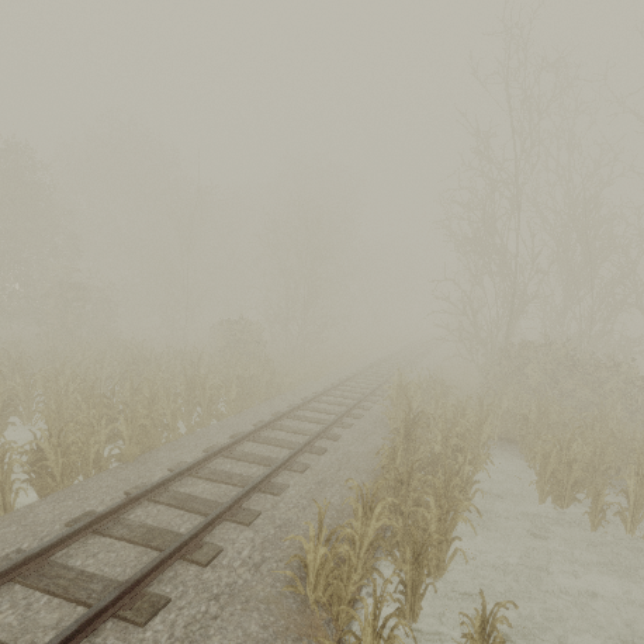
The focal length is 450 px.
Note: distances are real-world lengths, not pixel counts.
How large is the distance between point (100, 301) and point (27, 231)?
17.6 ft

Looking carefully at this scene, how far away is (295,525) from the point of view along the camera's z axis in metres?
7.46

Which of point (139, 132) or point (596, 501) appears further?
point (139, 132)

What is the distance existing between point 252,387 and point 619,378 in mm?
13914

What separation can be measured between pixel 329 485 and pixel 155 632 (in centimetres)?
492

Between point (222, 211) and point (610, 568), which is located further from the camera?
point (222, 211)

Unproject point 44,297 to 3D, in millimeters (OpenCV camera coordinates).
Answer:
(-14022, -1119, 22952)

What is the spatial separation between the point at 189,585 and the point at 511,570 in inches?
226

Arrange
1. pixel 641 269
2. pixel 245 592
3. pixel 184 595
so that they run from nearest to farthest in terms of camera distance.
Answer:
pixel 184 595, pixel 245 592, pixel 641 269

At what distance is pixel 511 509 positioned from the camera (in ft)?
33.2

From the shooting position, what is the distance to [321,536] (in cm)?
556

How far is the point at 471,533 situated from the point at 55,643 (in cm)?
757

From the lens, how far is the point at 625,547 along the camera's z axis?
343 inches

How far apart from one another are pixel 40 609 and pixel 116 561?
1.07 m

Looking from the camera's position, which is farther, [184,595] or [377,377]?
[377,377]

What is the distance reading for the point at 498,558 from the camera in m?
8.10

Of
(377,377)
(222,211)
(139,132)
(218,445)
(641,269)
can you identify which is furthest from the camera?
(641,269)

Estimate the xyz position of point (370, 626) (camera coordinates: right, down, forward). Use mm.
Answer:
(518, 3279, 4539)

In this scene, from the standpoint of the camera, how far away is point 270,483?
8.61 metres

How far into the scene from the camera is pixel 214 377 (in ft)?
53.1
